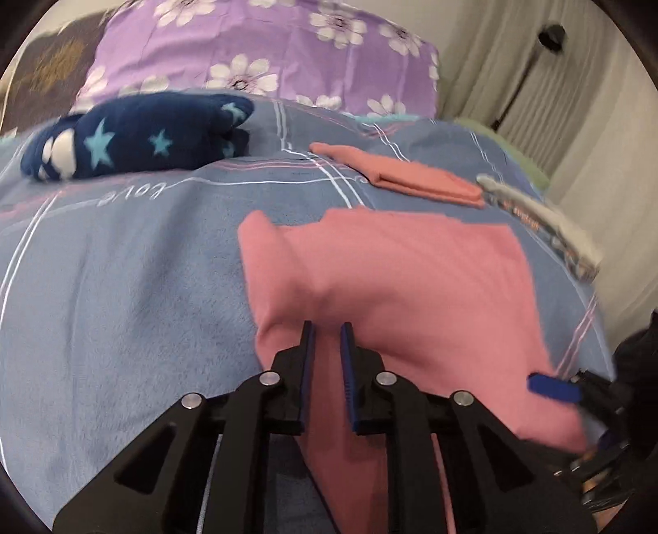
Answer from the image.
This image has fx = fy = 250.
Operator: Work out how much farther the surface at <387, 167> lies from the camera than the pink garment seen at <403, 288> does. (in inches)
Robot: about 5.1 in
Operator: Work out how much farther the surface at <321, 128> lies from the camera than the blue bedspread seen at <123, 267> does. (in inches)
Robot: about 15.2 in
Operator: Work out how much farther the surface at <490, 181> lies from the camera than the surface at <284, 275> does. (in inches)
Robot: about 12.8 in
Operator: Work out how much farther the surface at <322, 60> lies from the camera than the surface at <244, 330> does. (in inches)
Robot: about 23.2 in
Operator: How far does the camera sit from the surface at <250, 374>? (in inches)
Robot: about 4.1 in
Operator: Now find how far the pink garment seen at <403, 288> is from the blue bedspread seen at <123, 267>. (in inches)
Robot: about 6.4 in
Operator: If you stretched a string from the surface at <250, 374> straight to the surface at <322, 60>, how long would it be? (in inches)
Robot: about 39.8 in
